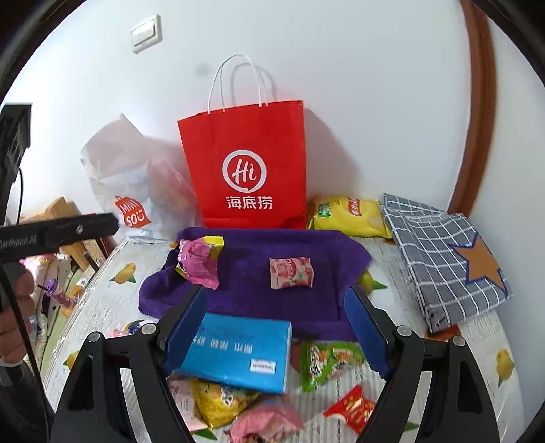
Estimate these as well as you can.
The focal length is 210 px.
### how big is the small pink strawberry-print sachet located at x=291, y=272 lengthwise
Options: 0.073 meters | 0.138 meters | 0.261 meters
0.073 meters

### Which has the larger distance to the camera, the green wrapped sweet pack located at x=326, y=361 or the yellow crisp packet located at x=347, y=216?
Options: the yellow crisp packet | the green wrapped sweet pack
the yellow crisp packet

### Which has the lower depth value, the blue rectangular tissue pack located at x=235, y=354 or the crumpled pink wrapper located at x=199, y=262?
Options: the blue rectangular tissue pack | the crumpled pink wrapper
the blue rectangular tissue pack

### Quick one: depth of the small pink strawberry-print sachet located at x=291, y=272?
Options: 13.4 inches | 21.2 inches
13.4 inches

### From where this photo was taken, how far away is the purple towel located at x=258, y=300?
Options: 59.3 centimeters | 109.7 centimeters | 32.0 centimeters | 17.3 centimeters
32.0 centimeters

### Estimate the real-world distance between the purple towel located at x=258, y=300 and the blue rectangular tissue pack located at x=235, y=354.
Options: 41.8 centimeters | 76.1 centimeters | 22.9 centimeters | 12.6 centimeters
12.6 centimeters

